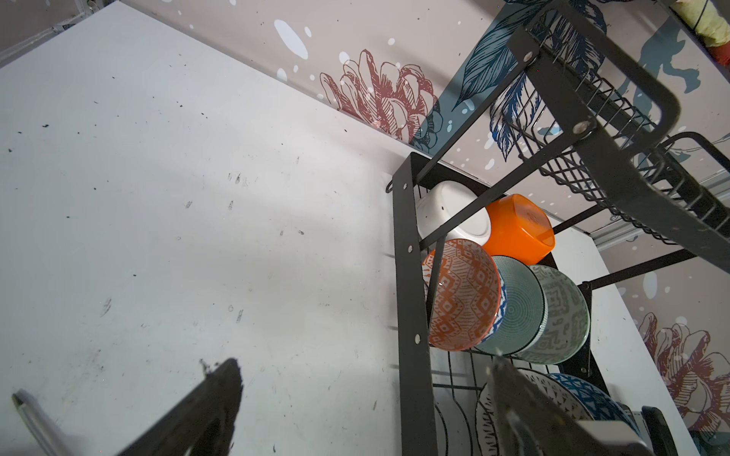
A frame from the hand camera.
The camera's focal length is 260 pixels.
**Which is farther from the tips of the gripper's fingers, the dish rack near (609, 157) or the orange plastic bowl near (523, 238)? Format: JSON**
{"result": "orange plastic bowl"}

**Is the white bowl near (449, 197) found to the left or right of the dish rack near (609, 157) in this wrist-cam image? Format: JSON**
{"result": "left"}

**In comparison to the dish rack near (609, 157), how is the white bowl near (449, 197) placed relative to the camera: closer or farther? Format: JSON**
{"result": "farther"}

